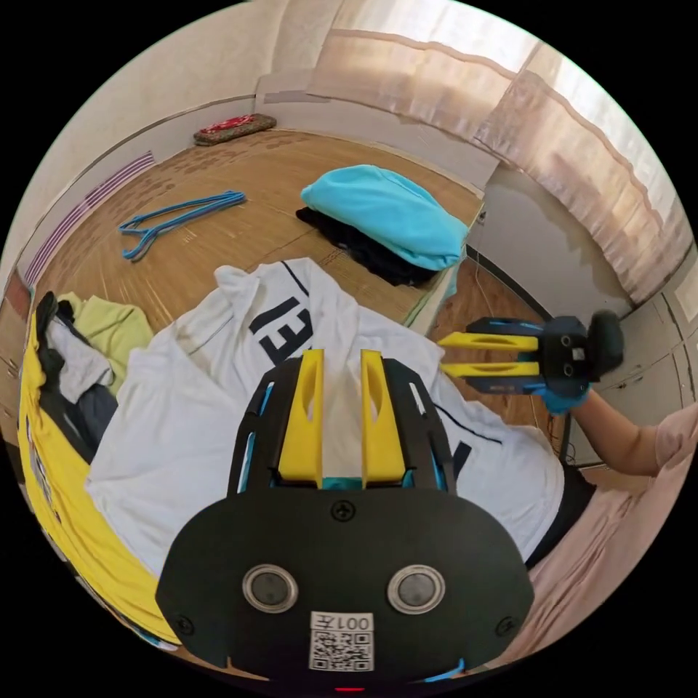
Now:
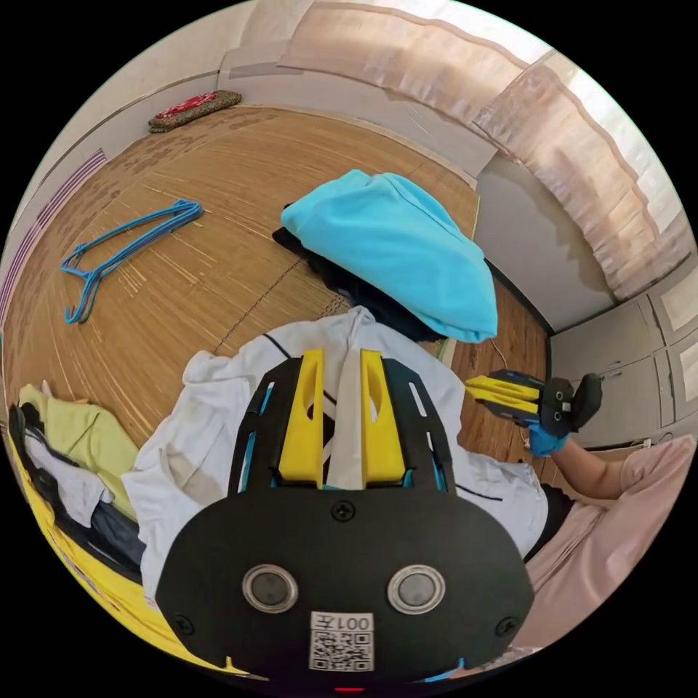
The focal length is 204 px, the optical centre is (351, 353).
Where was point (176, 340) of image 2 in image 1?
[213, 268]
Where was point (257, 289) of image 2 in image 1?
[279, 242]
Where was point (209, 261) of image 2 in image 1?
[247, 227]
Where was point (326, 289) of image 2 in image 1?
[330, 245]
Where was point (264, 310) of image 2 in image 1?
[282, 254]
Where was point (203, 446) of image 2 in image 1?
[211, 330]
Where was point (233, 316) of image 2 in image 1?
[259, 256]
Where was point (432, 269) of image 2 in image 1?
[400, 211]
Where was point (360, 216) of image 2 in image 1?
[349, 183]
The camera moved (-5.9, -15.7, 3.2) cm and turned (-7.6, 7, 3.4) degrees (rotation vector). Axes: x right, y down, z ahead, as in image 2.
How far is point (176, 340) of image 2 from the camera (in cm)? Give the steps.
Same point in image 1: (213, 268)
Lens distortion: too large to triangulate
Estimated depth ~ 21.3 cm
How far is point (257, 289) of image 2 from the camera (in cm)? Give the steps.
Same point in image 1: (279, 242)
Lens distortion: too large to triangulate
Estimated depth ~ 26.6 cm
